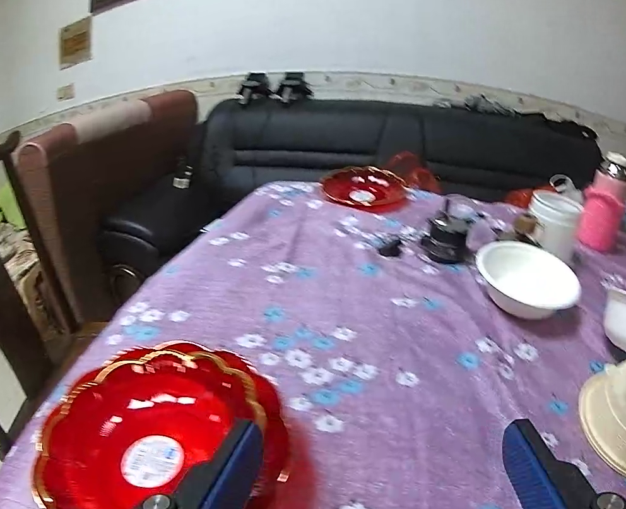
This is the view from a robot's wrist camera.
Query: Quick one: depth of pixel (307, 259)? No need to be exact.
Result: Somewhere near 0.5 m.
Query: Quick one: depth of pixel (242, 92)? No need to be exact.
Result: Somewhere near 1.7 m.
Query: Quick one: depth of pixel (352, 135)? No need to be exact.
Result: Somewhere near 1.5 m.
